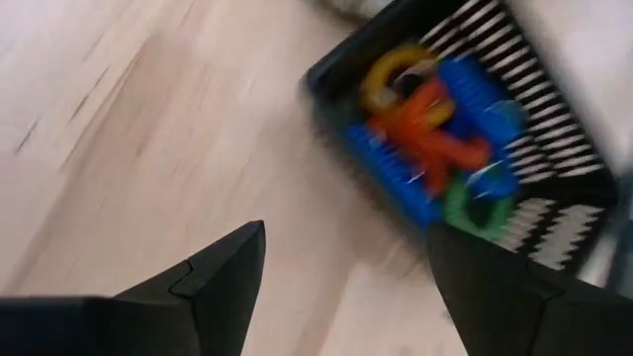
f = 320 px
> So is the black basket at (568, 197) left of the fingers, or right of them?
The black basket? right.
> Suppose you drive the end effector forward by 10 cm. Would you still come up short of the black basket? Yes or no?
No
